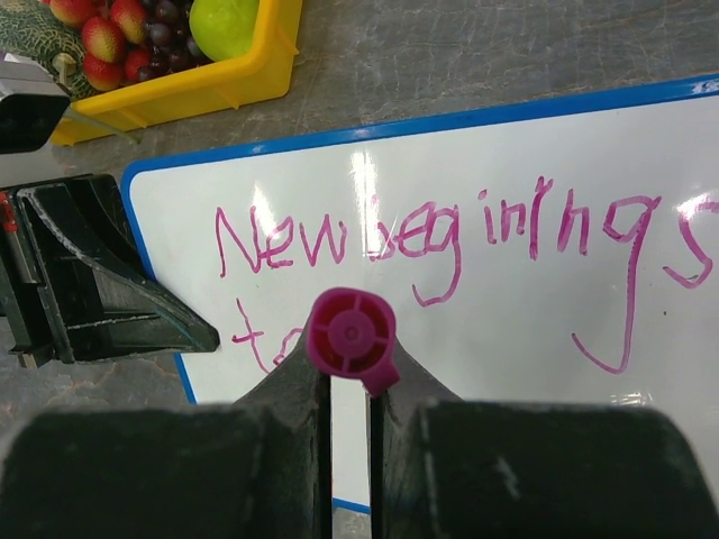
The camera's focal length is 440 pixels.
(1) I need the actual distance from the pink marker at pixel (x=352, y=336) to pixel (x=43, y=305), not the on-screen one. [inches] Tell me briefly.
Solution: Looks like 9.0 inches.
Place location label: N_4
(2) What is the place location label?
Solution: The place location label is N_4.
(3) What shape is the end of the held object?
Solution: The end facing the camera is roughly round.
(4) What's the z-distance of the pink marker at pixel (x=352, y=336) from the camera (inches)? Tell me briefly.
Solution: 3.2 inches from the camera.
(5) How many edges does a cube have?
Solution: A cube has twelve edges.
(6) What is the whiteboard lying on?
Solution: A grey, worn-looking surface.
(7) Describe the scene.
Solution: A black gripper holds a pink object over a whiteboard with a blue frame and pink handwriting on it. A yellow container of fruit sits near the top left. Another black gripper-like part reaches in from the left edge.
